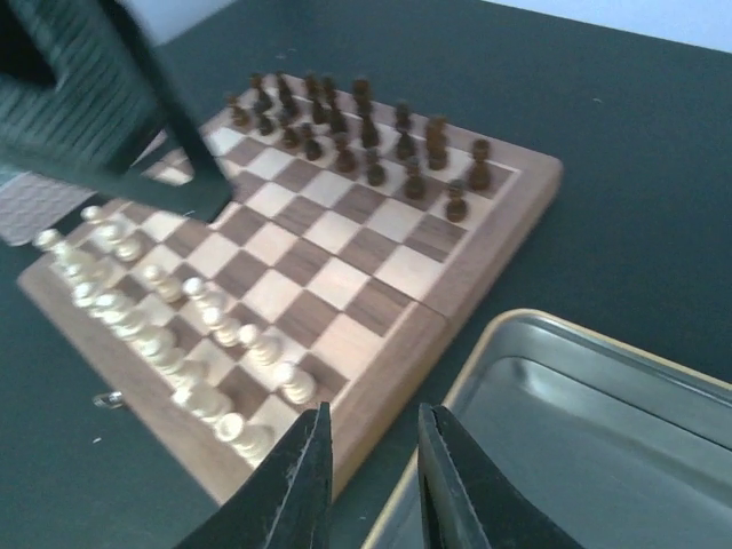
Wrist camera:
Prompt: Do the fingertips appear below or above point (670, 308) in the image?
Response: below

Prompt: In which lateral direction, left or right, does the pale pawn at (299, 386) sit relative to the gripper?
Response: left

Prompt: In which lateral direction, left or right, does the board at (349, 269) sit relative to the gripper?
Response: left

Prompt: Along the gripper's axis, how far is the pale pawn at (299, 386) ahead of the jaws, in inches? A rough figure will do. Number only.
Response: 4

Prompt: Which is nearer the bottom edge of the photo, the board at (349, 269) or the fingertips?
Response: the fingertips

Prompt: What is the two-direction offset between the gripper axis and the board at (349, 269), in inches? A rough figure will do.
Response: 1 left, then 2 down

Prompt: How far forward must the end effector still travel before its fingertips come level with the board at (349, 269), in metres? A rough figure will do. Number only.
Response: 0.18

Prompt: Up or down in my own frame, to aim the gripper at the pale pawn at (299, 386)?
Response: down

